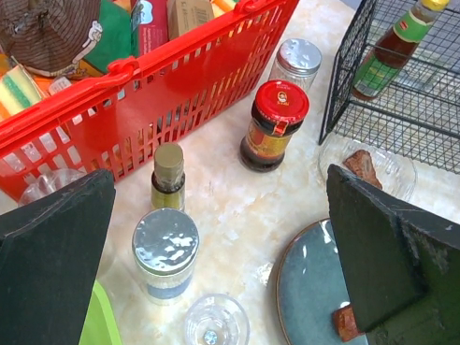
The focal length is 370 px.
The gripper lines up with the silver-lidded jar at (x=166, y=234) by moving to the left.
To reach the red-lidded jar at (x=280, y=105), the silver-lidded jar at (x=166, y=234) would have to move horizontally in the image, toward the right.
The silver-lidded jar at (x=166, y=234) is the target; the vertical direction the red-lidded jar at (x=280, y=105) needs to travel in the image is down.
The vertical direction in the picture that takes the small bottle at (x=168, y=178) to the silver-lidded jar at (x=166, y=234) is down.
